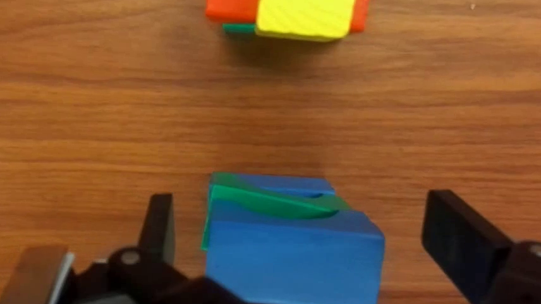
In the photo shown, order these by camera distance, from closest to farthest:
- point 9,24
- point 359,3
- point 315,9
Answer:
point 315,9 → point 359,3 → point 9,24

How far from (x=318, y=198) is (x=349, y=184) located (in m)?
0.049

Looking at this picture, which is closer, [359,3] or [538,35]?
[359,3]

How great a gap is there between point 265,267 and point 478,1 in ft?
0.549

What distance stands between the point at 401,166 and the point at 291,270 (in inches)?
4.48

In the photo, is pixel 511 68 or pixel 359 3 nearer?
pixel 359 3

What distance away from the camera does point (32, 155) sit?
0.237 meters

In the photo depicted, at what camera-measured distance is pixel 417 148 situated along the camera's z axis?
0.244m

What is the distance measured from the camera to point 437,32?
234mm

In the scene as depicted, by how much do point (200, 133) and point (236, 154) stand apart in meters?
0.022

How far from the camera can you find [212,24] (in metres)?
0.228

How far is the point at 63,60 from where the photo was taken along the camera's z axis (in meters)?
0.228

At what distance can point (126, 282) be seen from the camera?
102 millimetres

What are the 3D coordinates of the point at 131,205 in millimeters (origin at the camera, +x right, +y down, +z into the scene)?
(-75, 29, 244)

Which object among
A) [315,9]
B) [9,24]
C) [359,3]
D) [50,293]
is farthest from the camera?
[9,24]

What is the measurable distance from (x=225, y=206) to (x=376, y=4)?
12.8 cm

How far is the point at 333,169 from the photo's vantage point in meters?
0.245

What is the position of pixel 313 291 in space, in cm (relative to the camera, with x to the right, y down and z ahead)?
(1.4, 4.7, 15.6)

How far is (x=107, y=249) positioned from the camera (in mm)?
248

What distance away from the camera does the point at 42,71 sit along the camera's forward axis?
0.751 ft

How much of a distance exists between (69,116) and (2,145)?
0.040 metres

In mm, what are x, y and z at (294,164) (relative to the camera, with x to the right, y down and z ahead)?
(12, 6, 243)

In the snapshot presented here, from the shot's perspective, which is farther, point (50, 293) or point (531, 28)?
point (531, 28)
